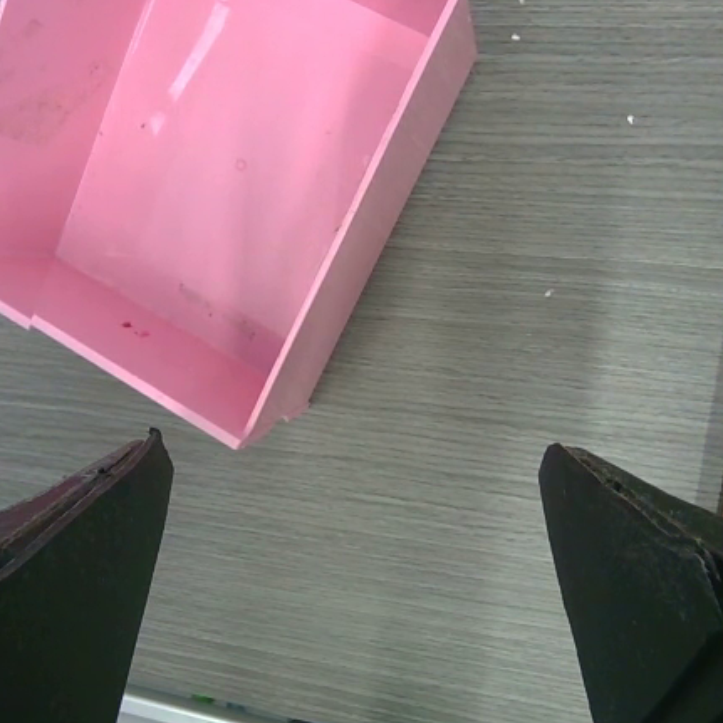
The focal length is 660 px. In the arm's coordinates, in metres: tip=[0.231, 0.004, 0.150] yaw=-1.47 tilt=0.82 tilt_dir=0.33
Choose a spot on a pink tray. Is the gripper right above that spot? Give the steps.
Pink tray: pixel (192, 153)
Going straight down, the gripper lands at: (435, 395)
Offset right in the image ≈ -0.109 m
Offset up in the image ≈ 0.105 m
Image right, in the arm's axes = (cos(yaw), sin(yaw)) = (cos(-1.47), sin(-1.47)) = (0.101, -0.995)
Image up, in the arm's axes = (-sin(yaw), cos(yaw)) = (0.995, 0.101)
Move = offset right × image right + offset up × image up = -0.109 × (0.101, -0.995) + 0.105 × (0.995, 0.101) = (0.093, 0.119) m
Goal = tip + move = (0.231, 0.004) + (0.093, 0.119) = (0.324, 0.123) m
Length of the move = √(0.093² + 0.119²) = 0.151 m
Lined up (within 0.02 m)? 0.151 ≥ 0.02, so no
